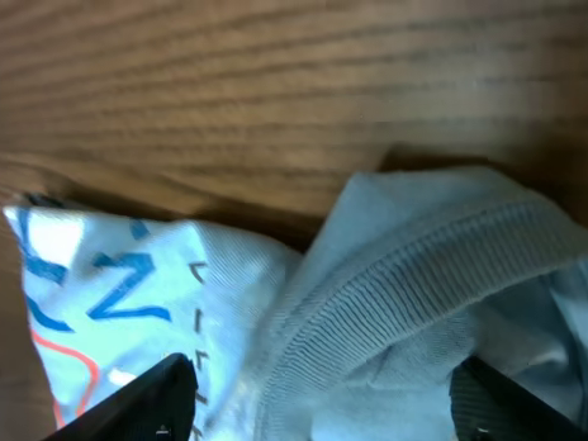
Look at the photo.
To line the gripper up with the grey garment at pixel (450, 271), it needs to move 1.0 inches right.
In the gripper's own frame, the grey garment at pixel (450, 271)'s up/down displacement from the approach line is 1.1 inches up.
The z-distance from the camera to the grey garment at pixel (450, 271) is 3.3 inches.
